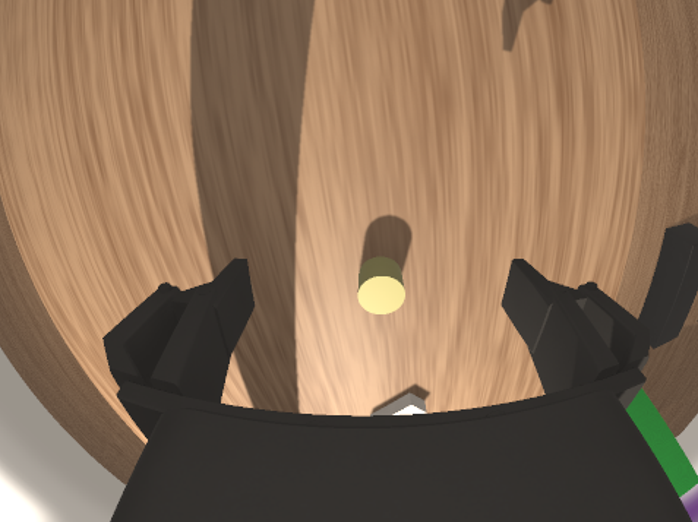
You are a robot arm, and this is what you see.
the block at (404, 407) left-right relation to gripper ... Right.
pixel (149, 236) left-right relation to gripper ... Left.
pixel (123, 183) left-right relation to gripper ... Left.
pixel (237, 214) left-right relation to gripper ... Left.
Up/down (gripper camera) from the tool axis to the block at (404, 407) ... Down.
